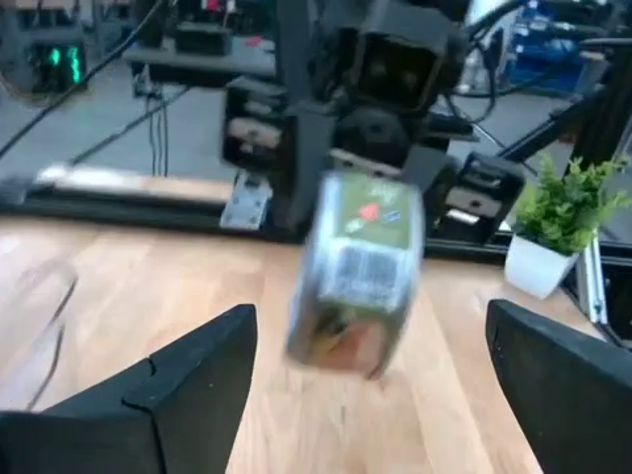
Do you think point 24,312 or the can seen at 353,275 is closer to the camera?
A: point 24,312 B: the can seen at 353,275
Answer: B
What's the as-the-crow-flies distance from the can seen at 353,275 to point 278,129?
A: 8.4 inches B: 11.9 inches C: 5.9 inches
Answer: C
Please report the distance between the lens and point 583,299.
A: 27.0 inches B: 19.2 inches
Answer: B
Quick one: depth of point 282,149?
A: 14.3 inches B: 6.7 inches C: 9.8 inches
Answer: C
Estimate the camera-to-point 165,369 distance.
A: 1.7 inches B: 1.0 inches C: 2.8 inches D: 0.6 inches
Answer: C
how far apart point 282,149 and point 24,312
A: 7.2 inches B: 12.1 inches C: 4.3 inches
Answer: B
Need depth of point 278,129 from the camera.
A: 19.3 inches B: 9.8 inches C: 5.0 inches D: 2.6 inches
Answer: B
